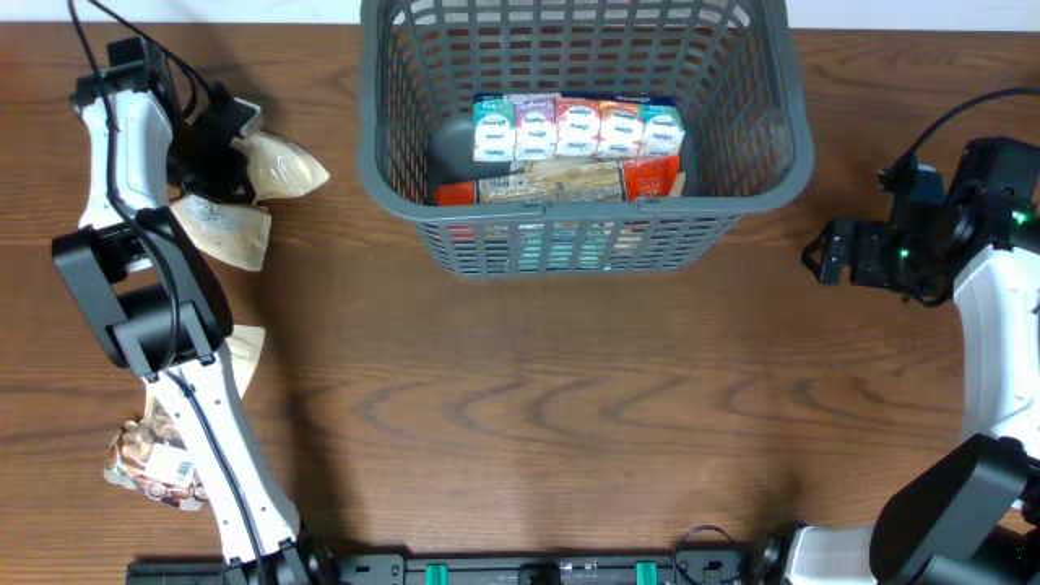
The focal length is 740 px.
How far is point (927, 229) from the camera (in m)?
0.680
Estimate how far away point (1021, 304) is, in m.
0.504
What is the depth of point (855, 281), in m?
0.728
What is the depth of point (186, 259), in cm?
59.2
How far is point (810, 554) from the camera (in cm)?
65.8
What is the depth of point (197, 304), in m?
0.609
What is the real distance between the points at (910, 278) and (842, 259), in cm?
7.1
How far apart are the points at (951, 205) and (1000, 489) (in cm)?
32.5
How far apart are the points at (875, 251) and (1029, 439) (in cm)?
32.5
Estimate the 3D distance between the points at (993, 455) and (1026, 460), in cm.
2.0
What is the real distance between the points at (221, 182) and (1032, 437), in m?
0.819
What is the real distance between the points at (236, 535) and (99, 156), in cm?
35.5
